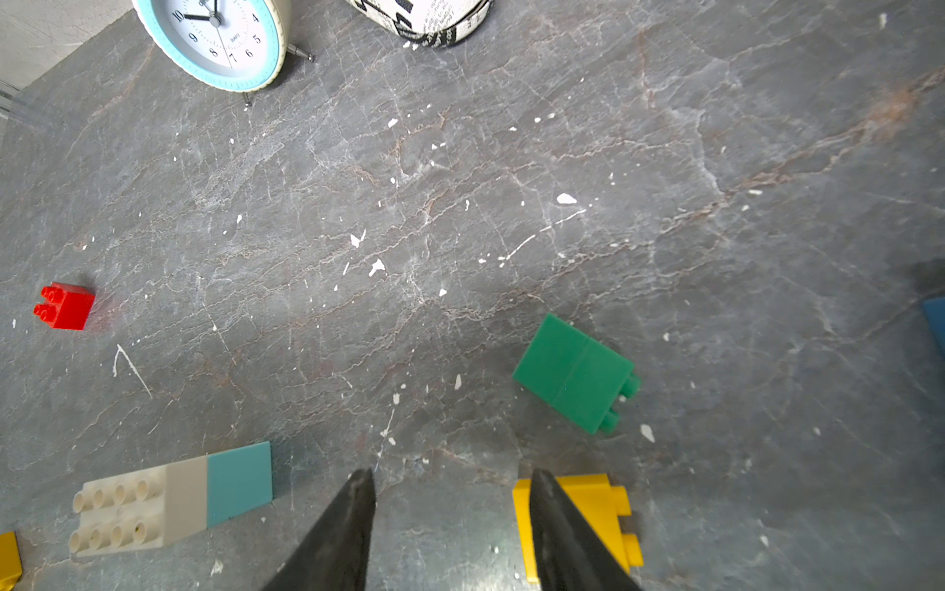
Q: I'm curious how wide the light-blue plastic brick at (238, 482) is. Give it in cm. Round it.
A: 4 centimetres
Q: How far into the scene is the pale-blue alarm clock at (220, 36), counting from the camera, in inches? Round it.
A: 9 inches
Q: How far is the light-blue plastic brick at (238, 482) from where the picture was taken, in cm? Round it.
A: 18 centimetres
